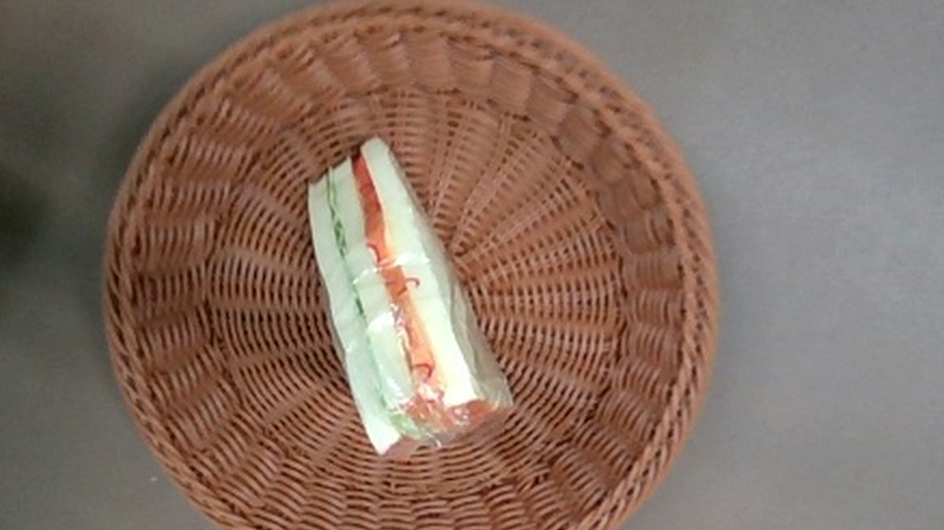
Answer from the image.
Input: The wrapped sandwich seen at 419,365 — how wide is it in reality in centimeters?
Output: 5.7
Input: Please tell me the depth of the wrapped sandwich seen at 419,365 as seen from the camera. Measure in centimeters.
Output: 33.7
